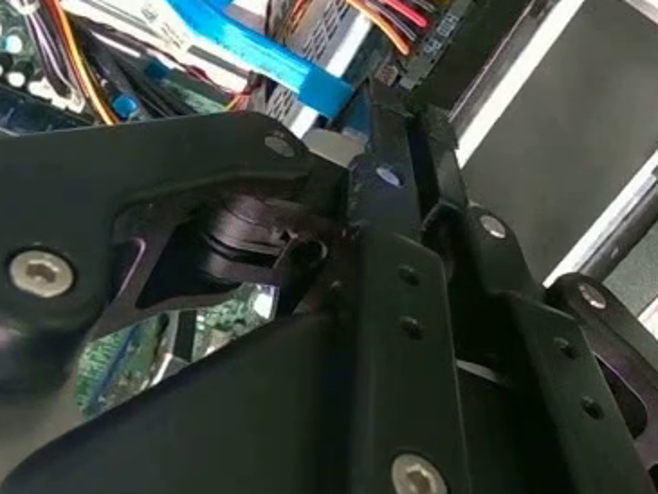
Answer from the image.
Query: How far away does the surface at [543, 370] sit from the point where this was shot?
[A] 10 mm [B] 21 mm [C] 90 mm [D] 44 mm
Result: C
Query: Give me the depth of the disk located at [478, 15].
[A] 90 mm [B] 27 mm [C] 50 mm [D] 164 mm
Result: D
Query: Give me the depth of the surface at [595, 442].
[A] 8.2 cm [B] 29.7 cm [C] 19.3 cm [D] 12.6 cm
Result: A
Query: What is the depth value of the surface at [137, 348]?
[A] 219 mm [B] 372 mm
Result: B
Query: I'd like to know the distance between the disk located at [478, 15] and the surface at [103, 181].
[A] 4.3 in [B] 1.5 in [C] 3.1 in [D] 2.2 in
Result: A
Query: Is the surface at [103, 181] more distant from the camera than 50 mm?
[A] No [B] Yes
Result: B
